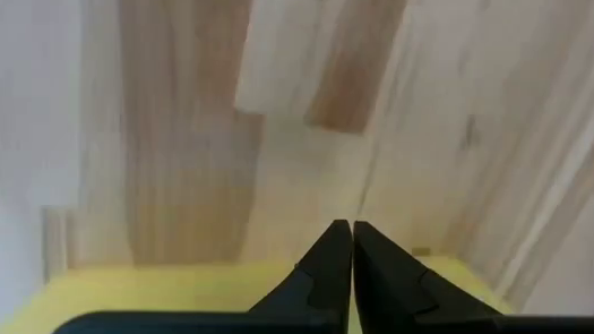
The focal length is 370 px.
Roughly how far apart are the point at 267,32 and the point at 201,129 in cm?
3.7

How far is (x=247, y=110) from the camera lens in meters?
0.119

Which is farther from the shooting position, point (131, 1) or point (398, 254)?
point (131, 1)

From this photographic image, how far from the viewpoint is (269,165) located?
5.00 inches

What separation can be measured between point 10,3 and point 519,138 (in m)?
0.164

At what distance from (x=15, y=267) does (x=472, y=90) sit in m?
0.171

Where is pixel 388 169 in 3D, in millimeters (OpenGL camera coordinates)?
(33, -1, -130)

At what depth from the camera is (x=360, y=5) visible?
0.359 ft

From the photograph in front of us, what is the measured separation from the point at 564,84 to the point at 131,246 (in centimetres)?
16.4

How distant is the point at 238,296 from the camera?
131 mm

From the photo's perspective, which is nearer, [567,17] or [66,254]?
[567,17]

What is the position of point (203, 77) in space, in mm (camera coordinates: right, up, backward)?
(-28, 27, -115)

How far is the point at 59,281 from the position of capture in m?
0.134

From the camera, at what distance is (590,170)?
13.6cm

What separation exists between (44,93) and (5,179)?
33 millimetres

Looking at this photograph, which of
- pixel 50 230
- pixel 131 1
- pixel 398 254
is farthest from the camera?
pixel 50 230

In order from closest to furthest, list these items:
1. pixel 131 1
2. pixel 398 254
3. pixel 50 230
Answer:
pixel 398 254
pixel 131 1
pixel 50 230

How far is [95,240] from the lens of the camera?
0.133 m

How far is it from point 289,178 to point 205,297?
5.1cm

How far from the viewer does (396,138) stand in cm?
12.6

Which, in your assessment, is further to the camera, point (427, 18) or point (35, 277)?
point (35, 277)

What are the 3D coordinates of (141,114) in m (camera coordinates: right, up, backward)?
(-0.048, 0.016, -0.118)

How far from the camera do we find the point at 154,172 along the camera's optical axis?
0.125 meters
